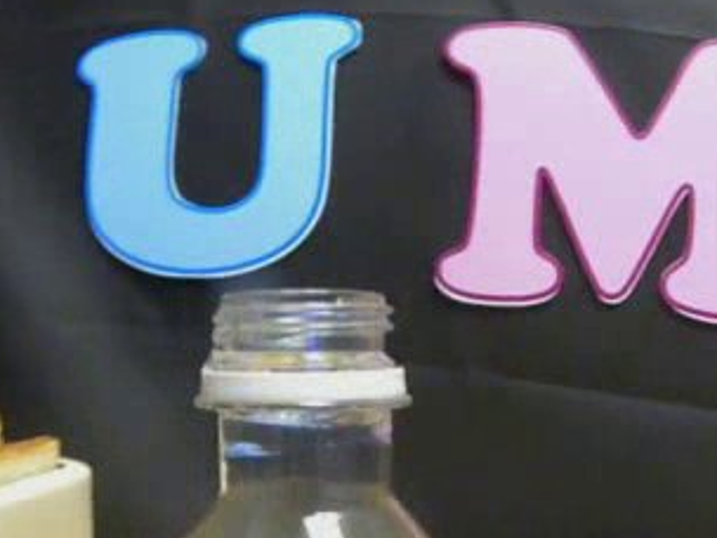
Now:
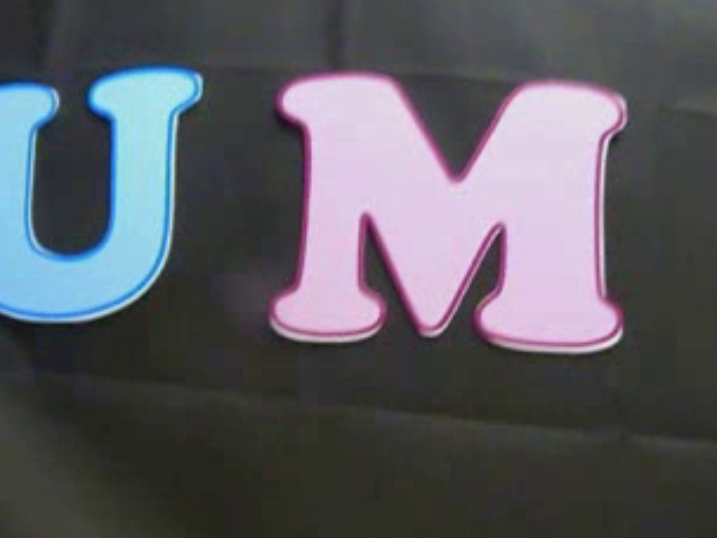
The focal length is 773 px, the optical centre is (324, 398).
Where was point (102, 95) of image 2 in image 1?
[254, 40]
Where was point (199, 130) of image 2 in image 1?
[358, 79]
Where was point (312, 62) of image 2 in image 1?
[480, 11]
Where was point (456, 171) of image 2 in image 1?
[638, 127]
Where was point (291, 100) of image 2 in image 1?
[459, 48]
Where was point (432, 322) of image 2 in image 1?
[613, 288]
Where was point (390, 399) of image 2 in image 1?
[562, 373]
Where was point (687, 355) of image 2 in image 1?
out of view
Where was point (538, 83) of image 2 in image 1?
out of view
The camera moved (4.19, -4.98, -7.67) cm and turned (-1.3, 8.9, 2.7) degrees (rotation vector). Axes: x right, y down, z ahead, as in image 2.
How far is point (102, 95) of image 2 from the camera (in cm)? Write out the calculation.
Match in image 1: (254, 40)
Lens distortion: too large to triangulate
Estimated depth ≈ 76.9 cm
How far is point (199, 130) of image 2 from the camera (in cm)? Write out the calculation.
Match in image 1: (358, 79)
Lens distortion: too large to triangulate
Estimated depth ≈ 75.7 cm
